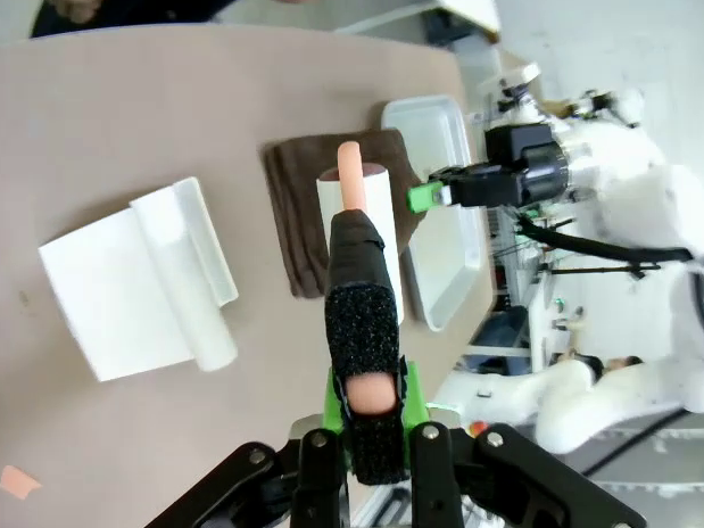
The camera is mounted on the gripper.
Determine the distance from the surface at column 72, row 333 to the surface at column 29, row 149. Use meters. 0.130 metres.
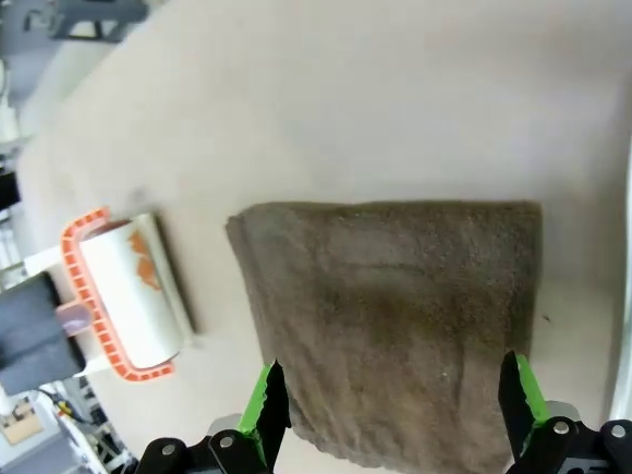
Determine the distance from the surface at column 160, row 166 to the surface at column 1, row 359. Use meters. 0.206 metres.
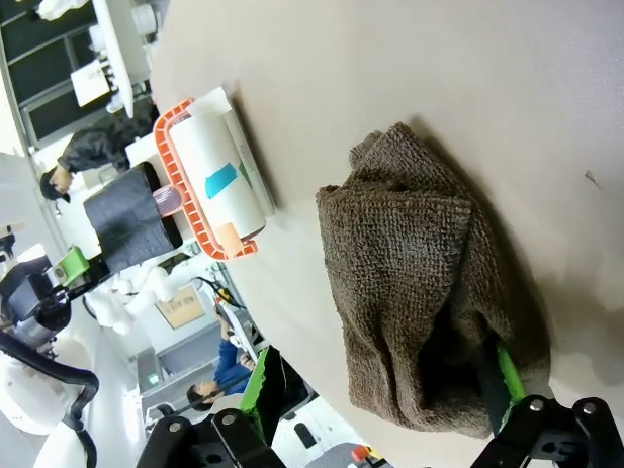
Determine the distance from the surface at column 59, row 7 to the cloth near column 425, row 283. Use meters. 5.242 metres.
